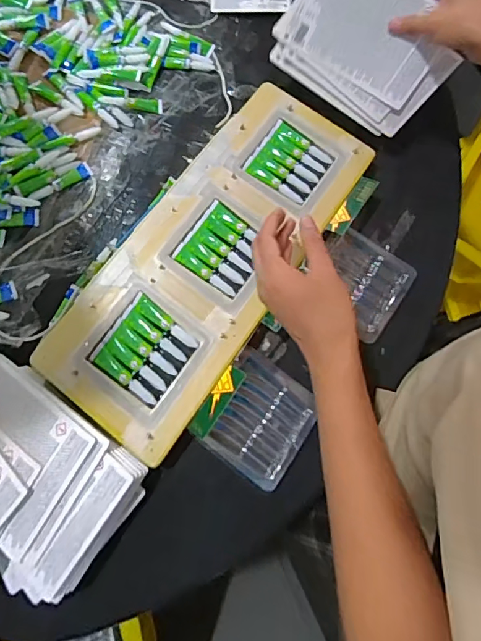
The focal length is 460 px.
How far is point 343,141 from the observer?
1.764 ft

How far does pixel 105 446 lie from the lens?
0.478 metres

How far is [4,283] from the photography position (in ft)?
1.701

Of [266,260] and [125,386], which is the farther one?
[125,386]

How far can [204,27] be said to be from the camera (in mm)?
574

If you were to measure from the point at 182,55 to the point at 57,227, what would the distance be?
0.932ft

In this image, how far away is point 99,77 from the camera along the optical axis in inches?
20.93

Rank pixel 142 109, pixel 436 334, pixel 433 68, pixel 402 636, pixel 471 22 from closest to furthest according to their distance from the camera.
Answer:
pixel 402 636 < pixel 471 22 < pixel 433 68 < pixel 142 109 < pixel 436 334

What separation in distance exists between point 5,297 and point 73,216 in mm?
117

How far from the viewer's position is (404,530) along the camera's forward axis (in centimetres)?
37.0

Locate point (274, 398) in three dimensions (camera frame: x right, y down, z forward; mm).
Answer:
(34, 70, 536)

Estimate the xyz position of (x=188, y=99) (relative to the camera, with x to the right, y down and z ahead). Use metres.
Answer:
(-0.071, -0.299, 0.565)

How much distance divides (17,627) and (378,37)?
0.687 metres

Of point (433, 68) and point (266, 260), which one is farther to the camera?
point (433, 68)

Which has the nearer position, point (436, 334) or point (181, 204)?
point (181, 204)

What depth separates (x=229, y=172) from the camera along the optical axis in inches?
20.56

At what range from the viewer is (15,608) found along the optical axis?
0.497 meters

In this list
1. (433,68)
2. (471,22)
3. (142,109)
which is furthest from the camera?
(142,109)

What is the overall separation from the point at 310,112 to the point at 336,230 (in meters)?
0.156

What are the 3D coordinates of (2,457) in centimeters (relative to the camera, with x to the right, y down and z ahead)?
(-22.4, 11.6, 47.4)

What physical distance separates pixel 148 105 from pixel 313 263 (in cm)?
32.9

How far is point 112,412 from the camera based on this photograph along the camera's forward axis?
0.491 meters
